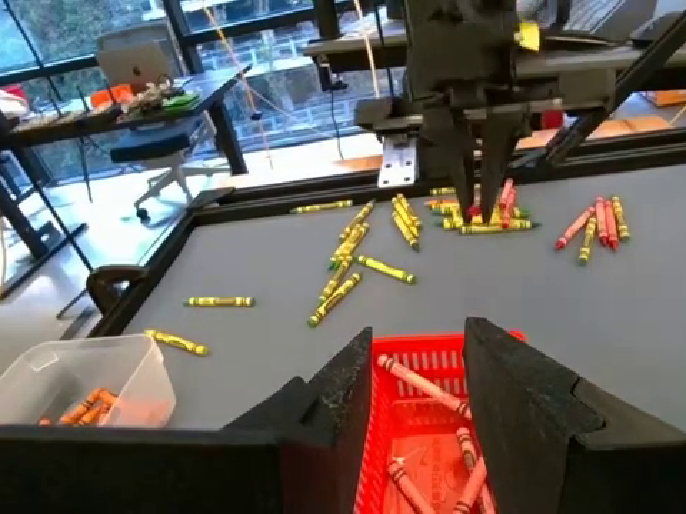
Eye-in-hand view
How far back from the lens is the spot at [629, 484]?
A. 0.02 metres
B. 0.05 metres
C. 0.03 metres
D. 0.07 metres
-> B
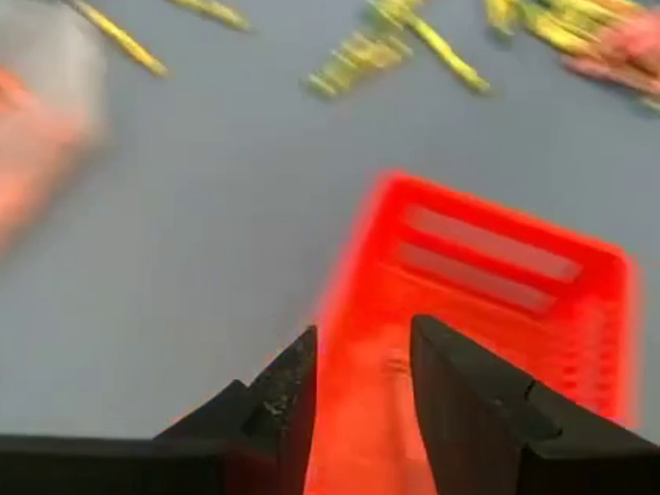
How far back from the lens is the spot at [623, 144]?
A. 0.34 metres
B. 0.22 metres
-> A
